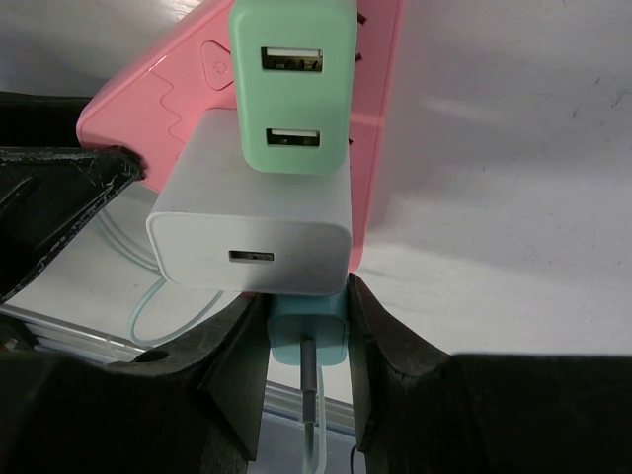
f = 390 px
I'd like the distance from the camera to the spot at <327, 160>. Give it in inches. 3.7 in.
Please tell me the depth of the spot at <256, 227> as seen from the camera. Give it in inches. 3.7 in.
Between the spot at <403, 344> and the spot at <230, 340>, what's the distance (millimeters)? 39 mm.
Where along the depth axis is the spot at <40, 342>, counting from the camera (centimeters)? 45.6 cm.
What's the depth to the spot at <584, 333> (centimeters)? 23.6 cm.
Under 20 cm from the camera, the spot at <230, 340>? Yes.
